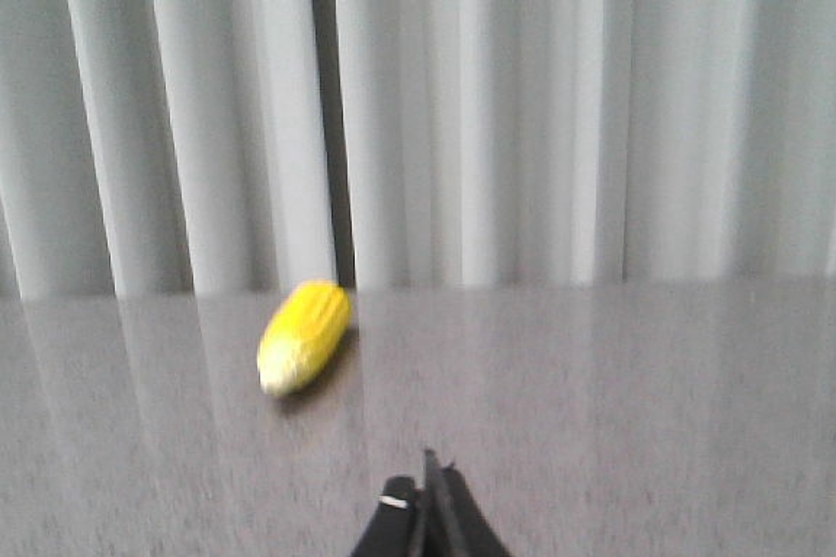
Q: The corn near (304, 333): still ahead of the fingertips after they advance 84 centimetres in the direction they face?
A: no
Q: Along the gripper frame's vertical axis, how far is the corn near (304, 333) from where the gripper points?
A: down by 10.2 centimetres
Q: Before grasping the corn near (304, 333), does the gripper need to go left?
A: yes
